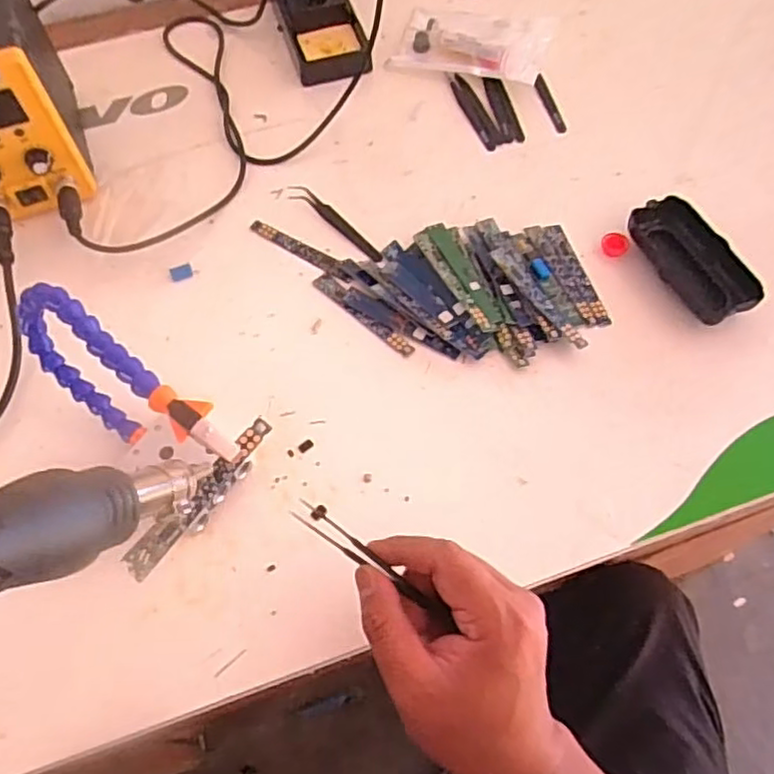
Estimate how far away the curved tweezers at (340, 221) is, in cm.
55.7
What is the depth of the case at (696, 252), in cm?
51.6
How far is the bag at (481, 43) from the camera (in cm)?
65.0
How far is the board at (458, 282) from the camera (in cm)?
51.7
